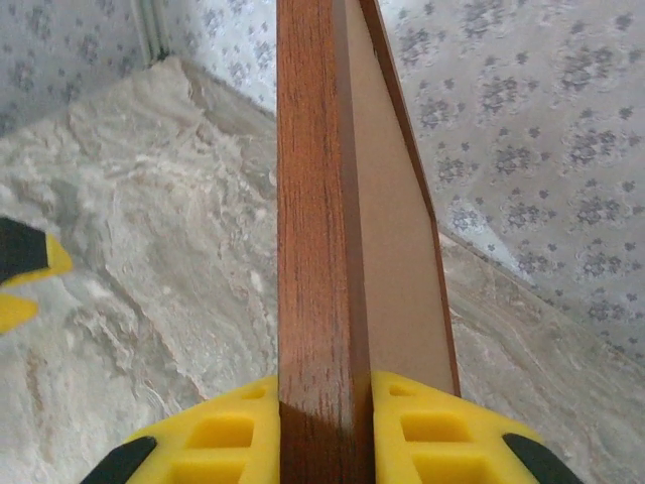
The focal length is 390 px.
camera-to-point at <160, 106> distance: 66.7 cm
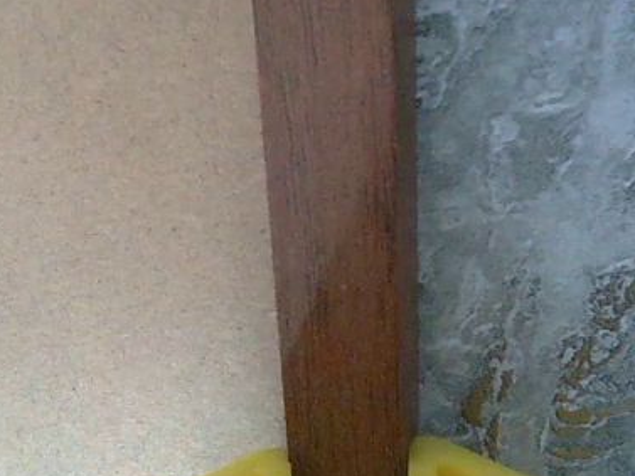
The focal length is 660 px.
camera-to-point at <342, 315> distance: 8.1 cm
